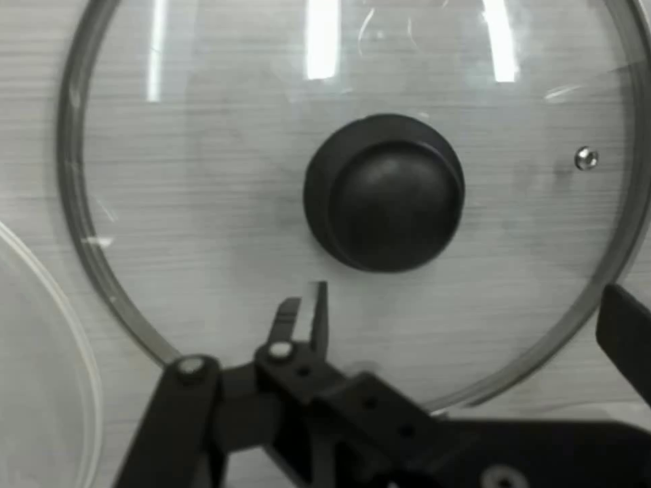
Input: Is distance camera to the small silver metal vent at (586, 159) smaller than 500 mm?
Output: Yes.
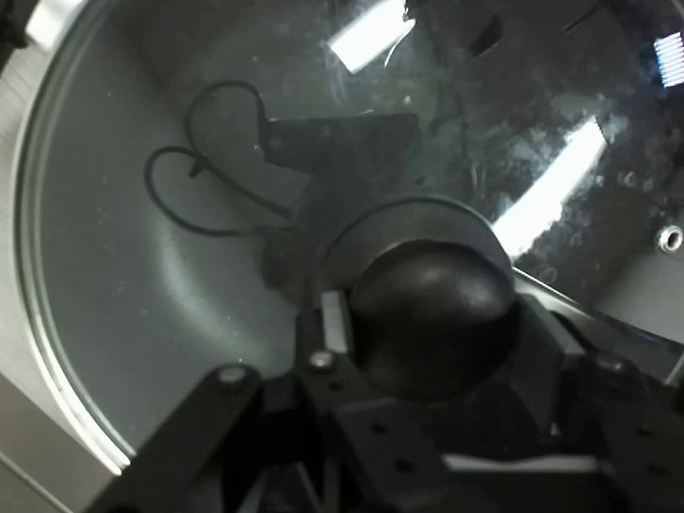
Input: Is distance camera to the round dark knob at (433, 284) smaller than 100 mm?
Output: No.
